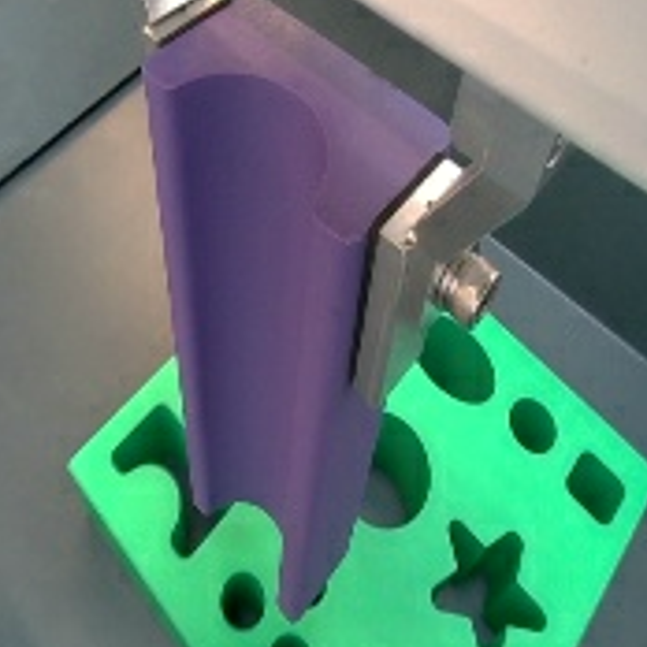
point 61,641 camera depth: 0.296 meters
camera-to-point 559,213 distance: 0.434 meters
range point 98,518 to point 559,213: 0.345 meters
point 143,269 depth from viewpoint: 0.414 meters
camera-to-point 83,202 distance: 0.435 meters
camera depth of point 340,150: 0.115 meters
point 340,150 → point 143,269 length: 0.328 meters
